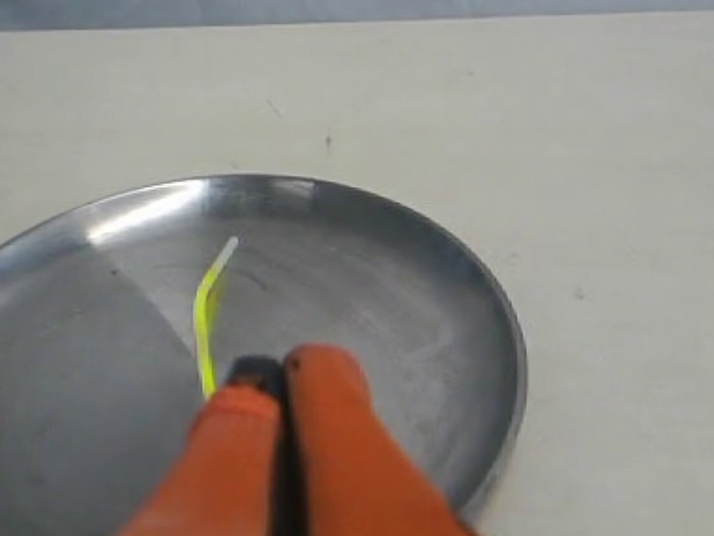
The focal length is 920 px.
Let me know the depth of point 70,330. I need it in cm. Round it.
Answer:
41 centimetres.
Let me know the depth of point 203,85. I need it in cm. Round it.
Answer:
60 centimetres.
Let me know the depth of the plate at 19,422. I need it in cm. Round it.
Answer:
37 centimetres.
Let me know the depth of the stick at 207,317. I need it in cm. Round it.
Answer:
41 centimetres.
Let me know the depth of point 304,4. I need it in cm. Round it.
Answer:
82 centimetres.
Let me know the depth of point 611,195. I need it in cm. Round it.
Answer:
48 centimetres.
